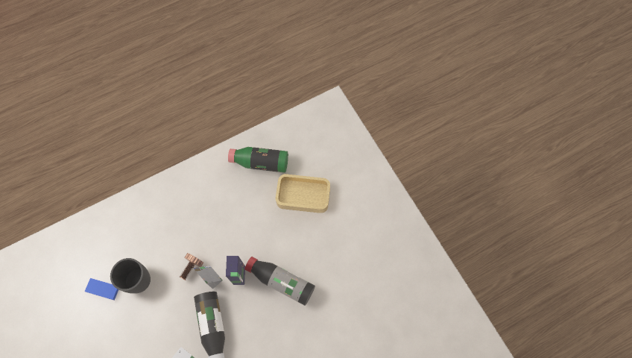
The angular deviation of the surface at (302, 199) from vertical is 90°.
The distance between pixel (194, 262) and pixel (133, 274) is 13.5 centimetres.
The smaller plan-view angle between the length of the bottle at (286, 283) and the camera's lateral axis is 28°.
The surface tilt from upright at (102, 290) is 90°.
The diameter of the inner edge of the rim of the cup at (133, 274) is 5.6 centimetres.
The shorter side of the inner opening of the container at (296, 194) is 5.8 centimetres.
